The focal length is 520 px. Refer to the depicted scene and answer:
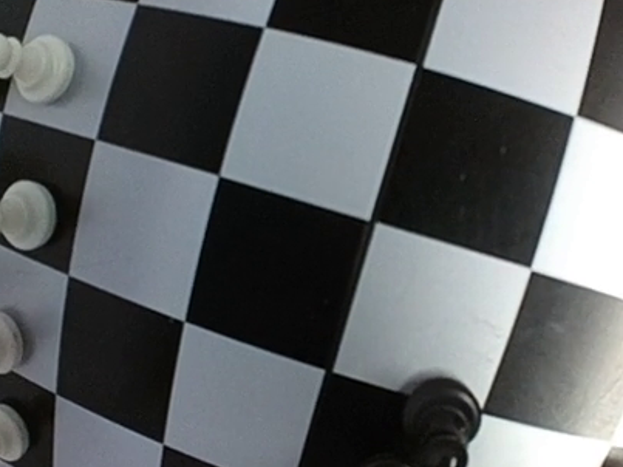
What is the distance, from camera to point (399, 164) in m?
0.098

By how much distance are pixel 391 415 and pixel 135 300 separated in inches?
2.37

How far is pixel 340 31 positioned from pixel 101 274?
2.89 inches

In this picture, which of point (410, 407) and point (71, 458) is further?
point (71, 458)

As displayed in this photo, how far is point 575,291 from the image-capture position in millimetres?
93

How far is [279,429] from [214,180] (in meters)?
0.054

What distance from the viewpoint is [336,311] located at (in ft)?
0.335

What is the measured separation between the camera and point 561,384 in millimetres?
94

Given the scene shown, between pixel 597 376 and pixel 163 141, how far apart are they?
10.3 cm

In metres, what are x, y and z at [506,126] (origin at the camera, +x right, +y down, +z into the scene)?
(0.037, -0.021, 0.093)

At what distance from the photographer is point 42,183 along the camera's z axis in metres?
0.113

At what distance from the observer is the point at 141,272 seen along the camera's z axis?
0.110 m

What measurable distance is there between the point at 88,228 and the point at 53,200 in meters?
0.012

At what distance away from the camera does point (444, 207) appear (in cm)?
9.7

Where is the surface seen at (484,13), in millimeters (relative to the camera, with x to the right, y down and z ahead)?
(33, -44, 92)

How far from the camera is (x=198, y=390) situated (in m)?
0.109

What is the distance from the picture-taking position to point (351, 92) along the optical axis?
0.098 meters

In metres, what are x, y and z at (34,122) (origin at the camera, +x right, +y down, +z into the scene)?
(-0.067, -0.026, 0.113)

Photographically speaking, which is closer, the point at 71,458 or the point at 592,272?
the point at 592,272

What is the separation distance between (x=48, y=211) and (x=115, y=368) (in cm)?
3.9

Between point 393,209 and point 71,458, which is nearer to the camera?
point 393,209
